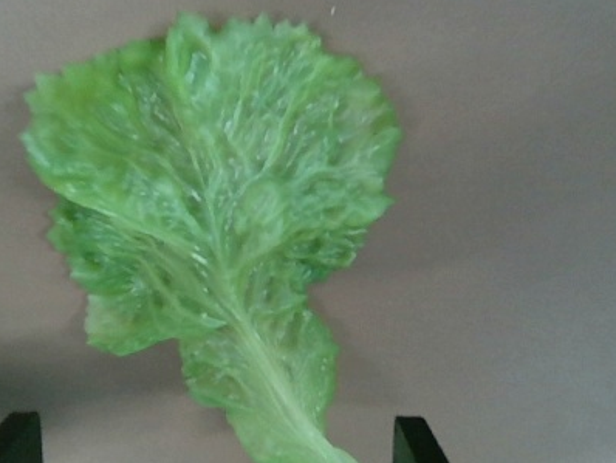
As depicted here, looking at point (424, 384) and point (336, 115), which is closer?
point (336, 115)

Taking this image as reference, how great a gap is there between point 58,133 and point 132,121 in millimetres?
22

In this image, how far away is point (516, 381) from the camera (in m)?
0.271

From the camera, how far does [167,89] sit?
0.173 meters

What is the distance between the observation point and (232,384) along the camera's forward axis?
8.36 inches

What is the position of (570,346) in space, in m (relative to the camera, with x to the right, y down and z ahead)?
(0.112, 0.049, 0.266)

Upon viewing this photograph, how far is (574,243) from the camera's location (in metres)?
0.241

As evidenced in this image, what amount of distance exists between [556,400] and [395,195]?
5.34 inches

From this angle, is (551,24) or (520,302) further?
(520,302)

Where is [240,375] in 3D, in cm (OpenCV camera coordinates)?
(-2.4, 5.0, 20.9)

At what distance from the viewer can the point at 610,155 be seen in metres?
0.225

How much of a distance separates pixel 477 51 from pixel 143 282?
0.135 m

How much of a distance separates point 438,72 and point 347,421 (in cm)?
15.2

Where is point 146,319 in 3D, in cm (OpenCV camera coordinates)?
(-5.6, 3.0, 20.3)

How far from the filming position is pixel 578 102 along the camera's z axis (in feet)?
0.697

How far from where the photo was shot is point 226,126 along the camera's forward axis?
0.178m

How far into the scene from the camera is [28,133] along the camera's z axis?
0.157m

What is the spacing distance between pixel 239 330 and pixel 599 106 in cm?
14.7

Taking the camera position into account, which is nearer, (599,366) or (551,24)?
(551,24)

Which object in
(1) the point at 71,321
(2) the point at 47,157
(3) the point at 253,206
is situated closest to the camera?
(2) the point at 47,157

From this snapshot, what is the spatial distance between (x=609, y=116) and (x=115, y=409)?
0.216 metres

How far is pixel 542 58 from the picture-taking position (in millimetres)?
202

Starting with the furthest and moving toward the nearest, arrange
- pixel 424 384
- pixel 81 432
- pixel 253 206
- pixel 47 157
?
pixel 424 384 > pixel 81 432 > pixel 253 206 > pixel 47 157
